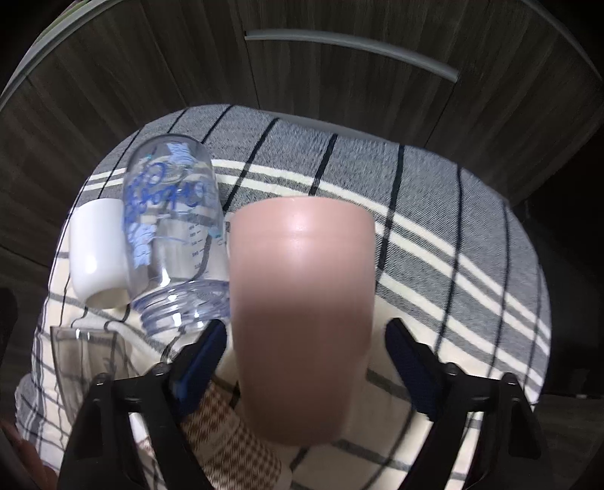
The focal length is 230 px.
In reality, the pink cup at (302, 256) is 6.3 centimeters wide.
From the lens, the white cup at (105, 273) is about 10.7 centimeters away.
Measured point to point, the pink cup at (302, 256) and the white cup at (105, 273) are 12.7 centimeters apart.
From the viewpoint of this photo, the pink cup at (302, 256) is 8.8 centimeters away.
